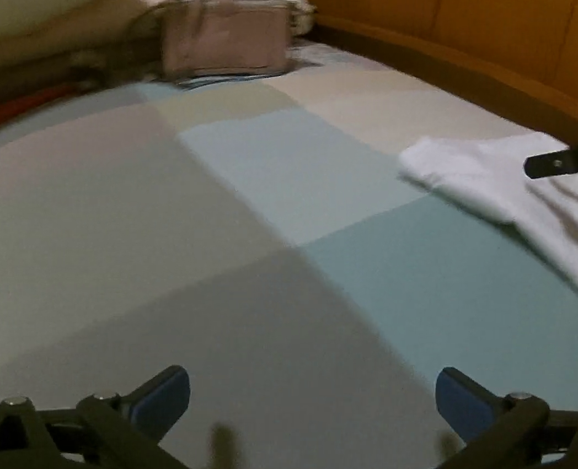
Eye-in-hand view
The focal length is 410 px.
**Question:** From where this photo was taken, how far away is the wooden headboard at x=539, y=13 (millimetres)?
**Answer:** 491 mm

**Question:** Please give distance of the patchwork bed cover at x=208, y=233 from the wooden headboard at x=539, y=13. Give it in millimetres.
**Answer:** 607 mm

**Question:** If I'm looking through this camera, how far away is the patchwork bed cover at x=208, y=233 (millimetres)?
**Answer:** 284 mm

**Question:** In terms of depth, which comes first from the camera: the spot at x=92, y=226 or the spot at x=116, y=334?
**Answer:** The spot at x=116, y=334

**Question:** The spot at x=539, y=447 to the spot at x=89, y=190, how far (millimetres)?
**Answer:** 360 mm

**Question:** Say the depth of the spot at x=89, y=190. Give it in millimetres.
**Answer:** 331 mm

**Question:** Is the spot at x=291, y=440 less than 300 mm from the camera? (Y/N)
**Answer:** Y

